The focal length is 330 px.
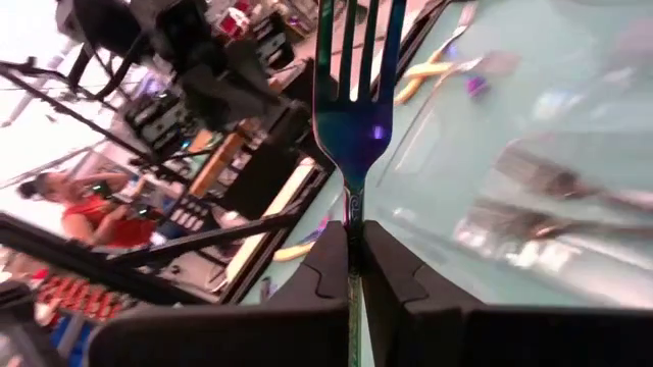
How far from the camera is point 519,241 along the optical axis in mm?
285

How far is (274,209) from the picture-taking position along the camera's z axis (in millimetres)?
746

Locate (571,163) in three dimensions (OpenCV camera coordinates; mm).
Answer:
(210, -16, 287)

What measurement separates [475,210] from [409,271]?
298mm

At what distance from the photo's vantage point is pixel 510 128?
0.361m

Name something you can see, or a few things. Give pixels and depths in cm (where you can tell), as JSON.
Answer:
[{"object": "person", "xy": [93, 218]}, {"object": "tines", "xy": [346, 61], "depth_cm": 9.8}]

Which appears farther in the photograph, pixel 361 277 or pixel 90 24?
pixel 90 24

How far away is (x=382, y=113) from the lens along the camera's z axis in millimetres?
100

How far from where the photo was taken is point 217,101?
30.4 cm

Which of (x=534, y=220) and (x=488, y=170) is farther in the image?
(x=488, y=170)

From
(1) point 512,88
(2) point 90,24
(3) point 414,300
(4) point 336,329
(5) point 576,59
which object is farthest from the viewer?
(1) point 512,88

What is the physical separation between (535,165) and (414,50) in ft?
1.314

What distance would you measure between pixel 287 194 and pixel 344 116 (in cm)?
65.2

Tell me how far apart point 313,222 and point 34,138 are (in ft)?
9.170

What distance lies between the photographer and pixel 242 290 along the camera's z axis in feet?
2.018

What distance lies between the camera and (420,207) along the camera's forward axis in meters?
0.403

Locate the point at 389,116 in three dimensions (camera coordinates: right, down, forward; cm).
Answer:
(1.9, -1.9, 10.0)

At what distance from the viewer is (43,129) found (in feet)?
7.955
